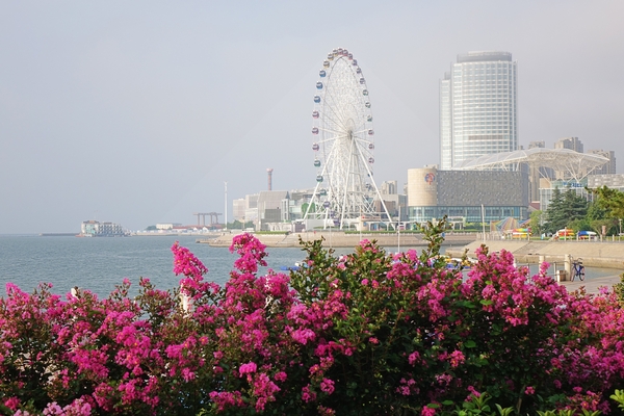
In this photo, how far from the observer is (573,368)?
22.9 feet

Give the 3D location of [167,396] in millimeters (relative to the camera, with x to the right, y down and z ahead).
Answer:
(-1150, 1507, 5750)

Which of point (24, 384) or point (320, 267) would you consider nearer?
point (24, 384)

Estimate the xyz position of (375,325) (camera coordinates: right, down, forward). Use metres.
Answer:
(0.55, 1.01, 6.22)

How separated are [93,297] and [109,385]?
1265mm

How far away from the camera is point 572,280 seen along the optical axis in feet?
114

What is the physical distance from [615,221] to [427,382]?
233 feet

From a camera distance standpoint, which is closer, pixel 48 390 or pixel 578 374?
pixel 48 390

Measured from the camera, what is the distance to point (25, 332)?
6055 millimetres

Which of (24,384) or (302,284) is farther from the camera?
(302,284)

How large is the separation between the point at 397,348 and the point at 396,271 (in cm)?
71

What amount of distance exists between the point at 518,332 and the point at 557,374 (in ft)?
2.11

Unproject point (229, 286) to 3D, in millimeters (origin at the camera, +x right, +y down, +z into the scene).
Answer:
(-791, 751, 6891)

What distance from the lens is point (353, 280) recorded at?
679 cm

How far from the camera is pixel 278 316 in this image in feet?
21.6

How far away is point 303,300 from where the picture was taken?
7082 millimetres

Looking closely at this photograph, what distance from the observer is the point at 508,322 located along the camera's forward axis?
256 inches

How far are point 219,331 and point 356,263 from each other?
1658 millimetres

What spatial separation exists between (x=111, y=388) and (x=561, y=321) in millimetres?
4094

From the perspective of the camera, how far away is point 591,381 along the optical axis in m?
6.97

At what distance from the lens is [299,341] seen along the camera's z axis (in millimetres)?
6188
